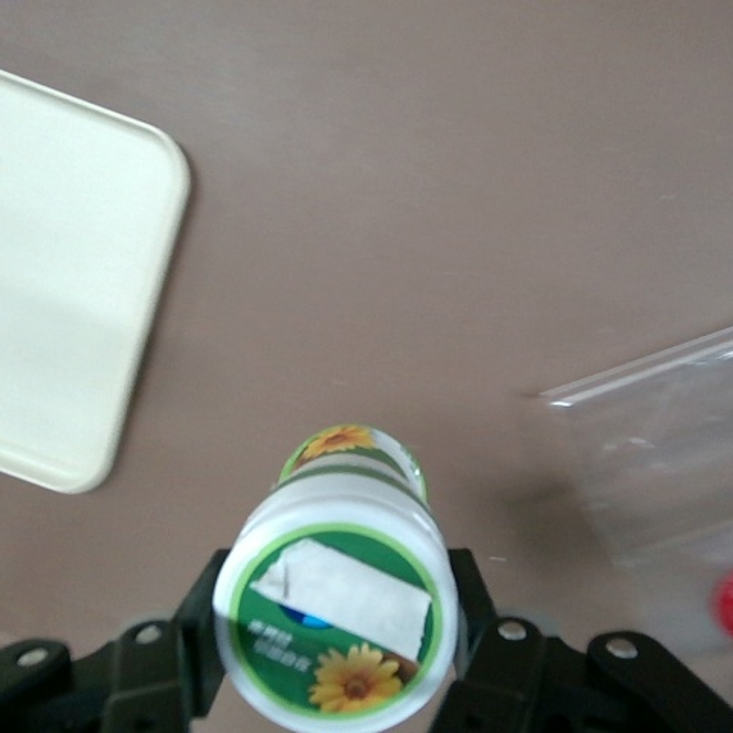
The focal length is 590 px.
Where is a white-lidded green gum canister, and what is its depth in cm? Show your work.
Position in the image: (336, 591)
Endpoints: (214, 612), (446, 557)
Size in the image = sqrt((446 - 214)^2 + (612 - 557)^2) = 238 px
Real size ≈ 5.0 cm
Depth = focal length * real size / size in the image = 590 * 5.0 / 238 = 12.4 cm
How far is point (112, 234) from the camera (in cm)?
40.1
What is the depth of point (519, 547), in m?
0.433
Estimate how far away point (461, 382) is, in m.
0.412
